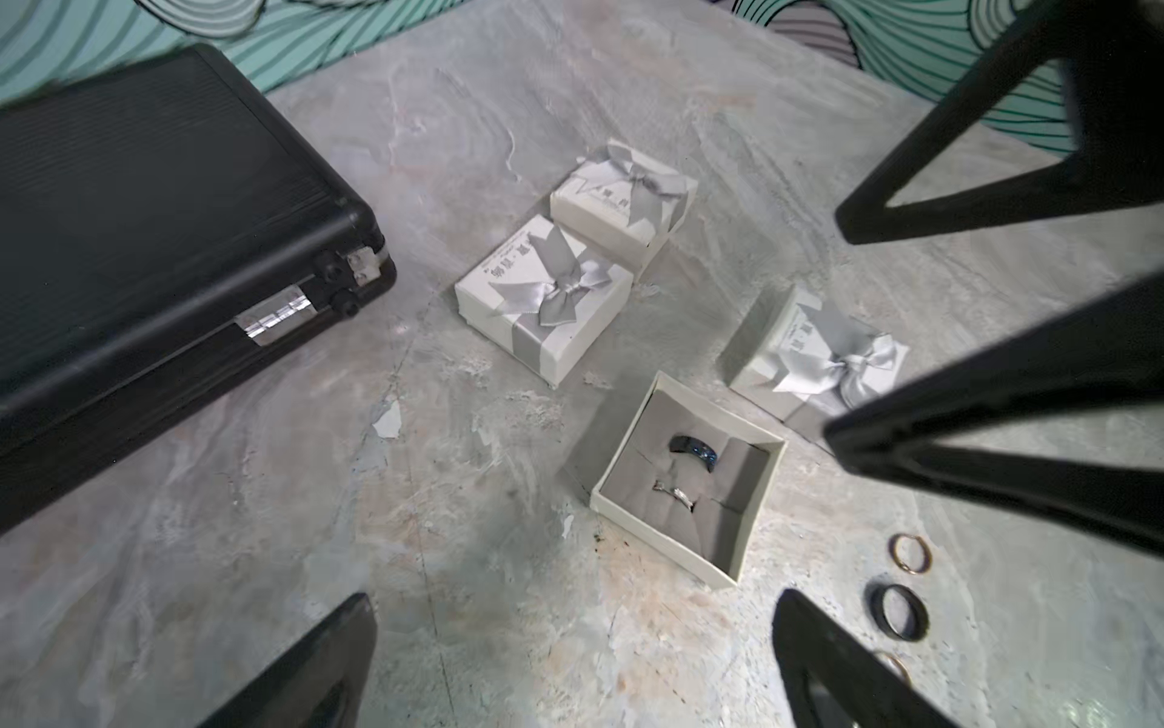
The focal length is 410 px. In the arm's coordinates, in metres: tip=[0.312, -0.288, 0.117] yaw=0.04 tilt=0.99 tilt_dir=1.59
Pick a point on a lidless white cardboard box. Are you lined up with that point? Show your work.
Lidless white cardboard box: at (661, 545)
Where the gripper would land if lowered straight down: (565, 611)
Error right in the image ≈ 0.045 m
Error up in the image ≈ 0.026 m
Image right, in the arm's axes = (cos(yaw), sin(yaw)) = (cos(0.04), sin(0.04)) = (0.999, 0.040)
Image up, in the arm's axes = (-sin(yaw), cos(yaw)) = (-0.040, 0.999)
Move = error right × image right + error up × image up = 0.045 × (0.999, 0.040) + 0.026 × (-0.040, 0.999) = (0.044, 0.028) m
Target = tip + move = (0.312, -0.288) + (0.044, 0.028) = (0.356, -0.260) m
Distance to move = √(0.044² + 0.028²) = 0.052 m
Lined up (within 0.02 m)? 0.052 ≥ 0.02, so no
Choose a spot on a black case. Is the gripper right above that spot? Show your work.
Black case: at (158, 220)
Where the gripper would land if lowered straight down: (565, 611)
Error right in the image ≈ -0.208 m
Error up in the image ≈ 0.160 m
Image right, in the arm's axes = (cos(yaw), sin(yaw)) = (cos(0.04), sin(0.04)) = (0.999, 0.040)
Image up, in the arm's axes = (-sin(yaw), cos(yaw)) = (-0.040, 0.999)
Move = error right × image right + error up × image up = -0.208 × (0.999, 0.040) + 0.160 × (-0.040, 0.999) = (-0.214, 0.152) m
Target = tip + move = (0.312, -0.288) + (-0.214, 0.152) = (0.098, -0.136) m
Distance to move = √((-0.214)² + 0.152²) = 0.262 m
Lined up (within 0.02 m)? 0.262 ≥ 0.02, so no
